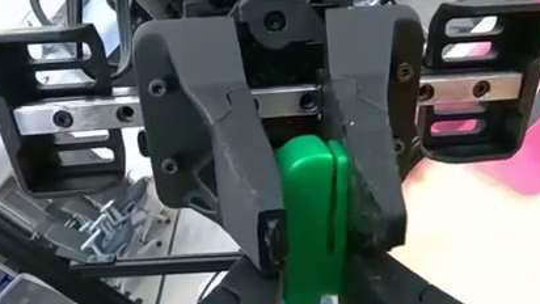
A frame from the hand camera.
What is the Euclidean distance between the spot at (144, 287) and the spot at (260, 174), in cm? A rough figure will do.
367 cm.
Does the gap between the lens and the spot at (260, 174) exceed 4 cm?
Yes.
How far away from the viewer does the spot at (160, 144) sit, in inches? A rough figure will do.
5 in.
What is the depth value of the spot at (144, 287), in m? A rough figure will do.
3.43 m.
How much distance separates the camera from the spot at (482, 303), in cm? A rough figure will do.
35 cm.
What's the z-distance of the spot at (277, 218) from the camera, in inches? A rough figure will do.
3 in.
